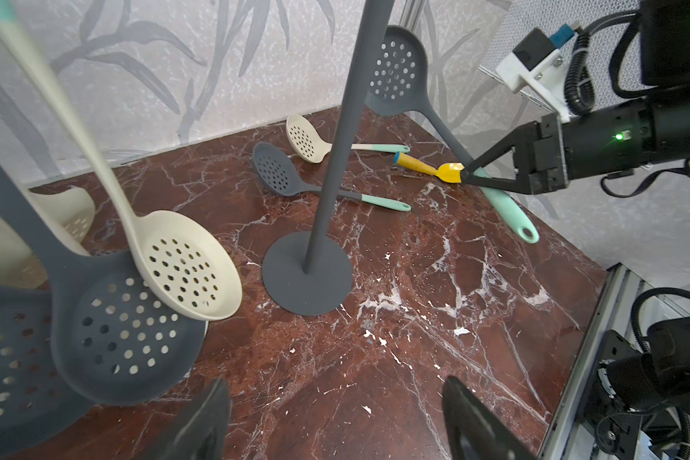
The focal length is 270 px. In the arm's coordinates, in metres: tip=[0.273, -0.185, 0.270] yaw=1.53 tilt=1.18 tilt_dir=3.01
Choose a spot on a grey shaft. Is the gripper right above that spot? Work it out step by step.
Grey shaft: at (362, 69)
Going straight down, the gripper lands at: (287, 451)
Offset right in the image ≈ 0.012 m
Offset up in the image ≈ 0.203 m
Image right, in the arm's axes = (cos(yaw), sin(yaw)) = (cos(1.53), sin(1.53)) = (0.041, 0.999)
Image up, in the arm's axes = (-sin(yaw), cos(yaw)) = (-0.999, 0.041)
Move = offset right · image right + offset up · image up = 0.012 · (0.041, 0.999) + 0.203 · (-0.999, 0.041) = (-0.202, 0.020) m
New position = tip + move = (0.273, -0.185) + (-0.202, 0.020) = (0.071, -0.165) m
Distance to move = √((-0.202)² + 0.020²) = 0.203 m
Lined up (within 0.02 m)? 0.203 ≥ 0.02, so no
